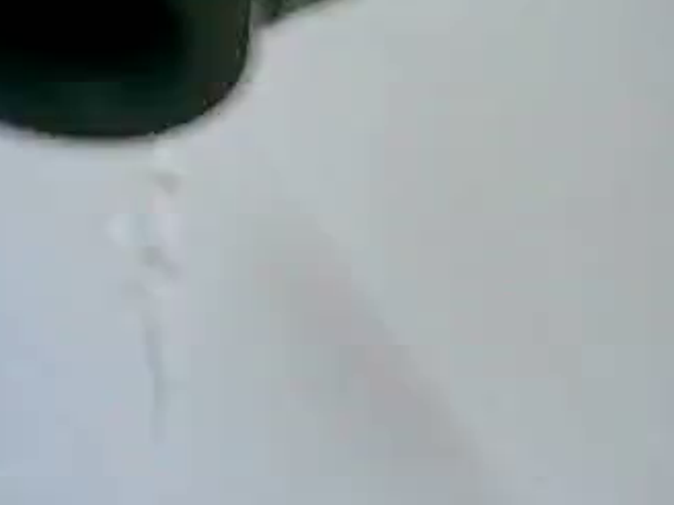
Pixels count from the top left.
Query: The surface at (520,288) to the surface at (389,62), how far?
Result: Around 2.3 inches.
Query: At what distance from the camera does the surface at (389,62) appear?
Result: Around 8.1 inches.
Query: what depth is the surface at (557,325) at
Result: 8.1 inches.
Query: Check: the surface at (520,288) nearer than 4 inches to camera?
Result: No
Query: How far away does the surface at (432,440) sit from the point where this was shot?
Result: The camera is 8.6 inches from the surface at (432,440).
